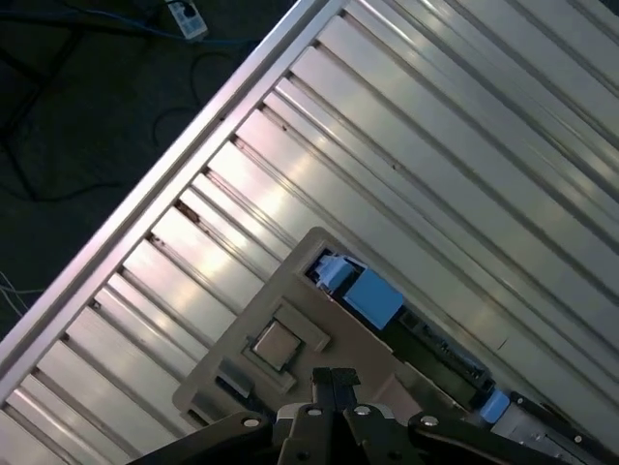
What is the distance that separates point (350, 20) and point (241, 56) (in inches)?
38.06

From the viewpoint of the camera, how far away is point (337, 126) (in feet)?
1.190

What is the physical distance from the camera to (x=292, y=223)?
14.06 inches

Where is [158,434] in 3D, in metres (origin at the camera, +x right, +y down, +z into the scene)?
(-0.137, 0.179, 0.347)

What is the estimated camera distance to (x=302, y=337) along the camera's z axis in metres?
0.338

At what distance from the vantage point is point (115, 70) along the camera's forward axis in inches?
47.43

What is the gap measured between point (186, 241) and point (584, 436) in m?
0.349

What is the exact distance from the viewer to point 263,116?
359mm

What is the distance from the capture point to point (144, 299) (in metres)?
0.351

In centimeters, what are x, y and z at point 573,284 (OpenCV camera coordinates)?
(25.5, 4.4, 36.4)

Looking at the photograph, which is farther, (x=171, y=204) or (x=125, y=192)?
(x=125, y=192)

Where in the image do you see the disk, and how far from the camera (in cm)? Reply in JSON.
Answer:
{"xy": [372, 299], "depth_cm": 19.7}

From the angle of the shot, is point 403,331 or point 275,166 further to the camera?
point 275,166

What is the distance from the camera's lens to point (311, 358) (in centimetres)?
34.4

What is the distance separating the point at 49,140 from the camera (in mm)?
1195

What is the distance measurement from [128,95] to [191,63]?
8.80 inches

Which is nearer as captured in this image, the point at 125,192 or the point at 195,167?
the point at 195,167

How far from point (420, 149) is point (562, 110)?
147 millimetres
